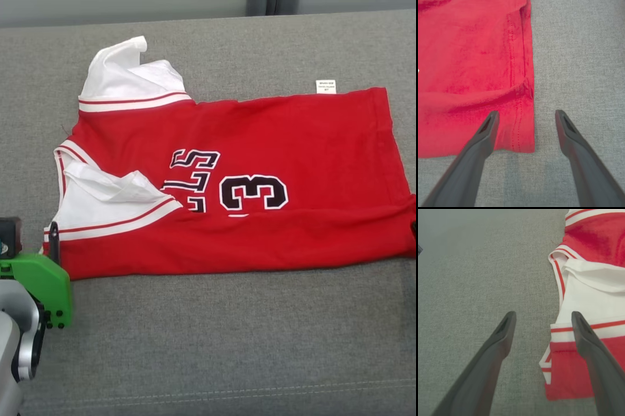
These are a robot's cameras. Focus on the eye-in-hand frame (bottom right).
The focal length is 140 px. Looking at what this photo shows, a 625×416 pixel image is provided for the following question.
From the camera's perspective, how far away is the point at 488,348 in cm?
7.6

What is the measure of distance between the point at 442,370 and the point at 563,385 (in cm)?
12.5

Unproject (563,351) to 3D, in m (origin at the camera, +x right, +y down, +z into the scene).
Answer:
(0.038, 0.035, 0.123)

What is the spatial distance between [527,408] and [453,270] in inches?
8.66

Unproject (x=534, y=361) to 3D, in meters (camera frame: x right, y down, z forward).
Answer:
(0.012, 0.047, 0.136)

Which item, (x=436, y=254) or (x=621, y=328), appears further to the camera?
(x=436, y=254)

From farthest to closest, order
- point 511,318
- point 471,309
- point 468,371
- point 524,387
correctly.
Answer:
point 471,309, point 524,387, point 511,318, point 468,371

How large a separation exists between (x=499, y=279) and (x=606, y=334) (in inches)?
5.80

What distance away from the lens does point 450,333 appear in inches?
6.96

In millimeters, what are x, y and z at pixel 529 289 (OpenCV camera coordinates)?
(10, -29, 175)

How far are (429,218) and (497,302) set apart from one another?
2.245 ft

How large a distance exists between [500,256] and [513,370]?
167 millimetres

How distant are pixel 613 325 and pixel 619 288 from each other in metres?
0.038

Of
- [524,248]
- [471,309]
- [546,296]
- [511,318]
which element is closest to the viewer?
[511,318]

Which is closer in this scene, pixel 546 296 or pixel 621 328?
pixel 621 328

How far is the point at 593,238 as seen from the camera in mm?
171

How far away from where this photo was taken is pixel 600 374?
0.198 ft

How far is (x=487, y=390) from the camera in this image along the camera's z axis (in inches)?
2.66

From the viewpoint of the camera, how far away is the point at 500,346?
7.9cm

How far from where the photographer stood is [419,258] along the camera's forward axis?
0.309m

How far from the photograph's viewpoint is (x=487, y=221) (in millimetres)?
305

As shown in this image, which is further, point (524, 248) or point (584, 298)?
point (524, 248)

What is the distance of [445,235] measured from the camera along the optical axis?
1.074 ft
